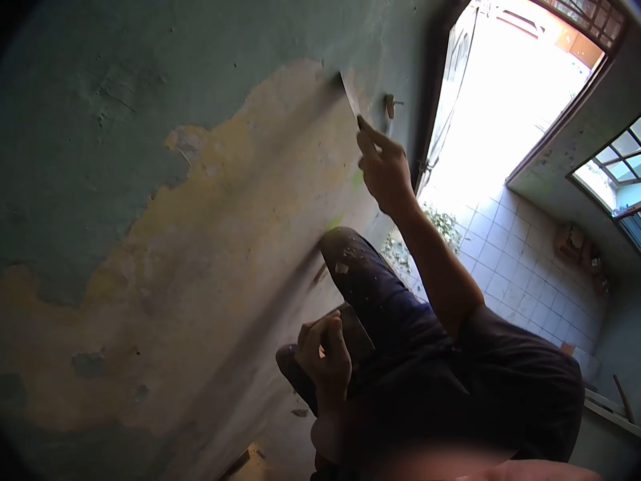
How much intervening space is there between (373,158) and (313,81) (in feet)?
0.463

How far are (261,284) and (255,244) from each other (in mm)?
131

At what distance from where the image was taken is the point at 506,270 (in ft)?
5.884

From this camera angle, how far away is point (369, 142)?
0.332 m

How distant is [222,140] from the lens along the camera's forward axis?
0.753ft

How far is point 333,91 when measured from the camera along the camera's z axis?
1.122 ft

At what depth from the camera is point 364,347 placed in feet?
1.239

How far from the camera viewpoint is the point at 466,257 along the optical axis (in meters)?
1.935

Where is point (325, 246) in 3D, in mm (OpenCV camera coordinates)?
(14, 15, 656)

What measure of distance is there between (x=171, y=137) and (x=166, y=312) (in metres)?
0.219

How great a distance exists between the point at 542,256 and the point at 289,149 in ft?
8.553

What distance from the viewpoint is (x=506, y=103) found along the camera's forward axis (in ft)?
6.259

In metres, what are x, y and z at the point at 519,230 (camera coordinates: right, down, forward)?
(1.917, -0.095, 1.806)

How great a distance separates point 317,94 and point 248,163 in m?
0.152

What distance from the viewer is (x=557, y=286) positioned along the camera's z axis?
1.518 meters

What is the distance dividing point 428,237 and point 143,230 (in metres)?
0.353

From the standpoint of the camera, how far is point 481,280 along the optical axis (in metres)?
1.872

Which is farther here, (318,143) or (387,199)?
(318,143)

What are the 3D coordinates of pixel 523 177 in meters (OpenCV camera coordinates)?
(1.768, -0.556, 1.556)

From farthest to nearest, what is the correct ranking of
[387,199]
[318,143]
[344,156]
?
[344,156] > [318,143] > [387,199]

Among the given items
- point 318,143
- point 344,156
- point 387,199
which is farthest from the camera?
point 344,156

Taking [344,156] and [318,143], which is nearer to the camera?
[318,143]
